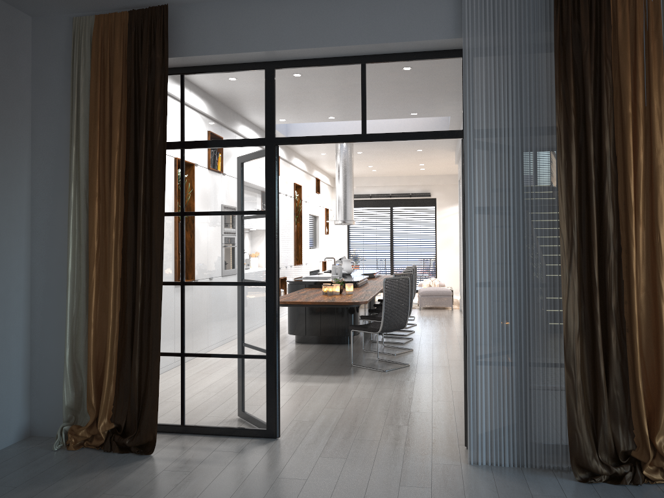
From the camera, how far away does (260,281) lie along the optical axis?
4138mm

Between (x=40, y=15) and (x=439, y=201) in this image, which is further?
(x=439, y=201)

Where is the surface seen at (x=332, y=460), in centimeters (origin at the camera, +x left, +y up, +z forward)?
(0, -145, 368)

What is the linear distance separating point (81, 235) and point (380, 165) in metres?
10.8

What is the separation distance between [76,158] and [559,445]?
375cm

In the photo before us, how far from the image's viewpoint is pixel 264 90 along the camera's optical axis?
416 centimetres

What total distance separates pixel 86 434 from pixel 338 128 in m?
2.73

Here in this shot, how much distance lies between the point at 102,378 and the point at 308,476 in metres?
1.63

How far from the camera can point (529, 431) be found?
353 cm

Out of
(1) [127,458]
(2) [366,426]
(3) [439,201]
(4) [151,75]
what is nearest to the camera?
(1) [127,458]

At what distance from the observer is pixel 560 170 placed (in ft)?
11.2

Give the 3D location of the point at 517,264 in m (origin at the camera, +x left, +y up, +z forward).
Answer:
(-1.15, -0.19, 3.57)

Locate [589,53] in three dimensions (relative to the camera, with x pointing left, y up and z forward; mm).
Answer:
(-1539, 1080, 3440)

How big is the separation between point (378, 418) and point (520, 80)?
273 cm

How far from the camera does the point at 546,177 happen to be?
3552mm

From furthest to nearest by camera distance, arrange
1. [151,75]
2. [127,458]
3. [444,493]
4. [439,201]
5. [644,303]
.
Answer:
[439,201]
[151,75]
[127,458]
[644,303]
[444,493]

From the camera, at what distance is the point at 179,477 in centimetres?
341

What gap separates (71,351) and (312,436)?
5.91ft

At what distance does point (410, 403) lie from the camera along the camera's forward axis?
4.99 meters

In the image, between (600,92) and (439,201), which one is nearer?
(600,92)

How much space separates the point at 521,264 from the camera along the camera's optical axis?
3.56 m

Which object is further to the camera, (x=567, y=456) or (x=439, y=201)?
(x=439, y=201)

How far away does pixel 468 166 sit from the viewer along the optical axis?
364 cm
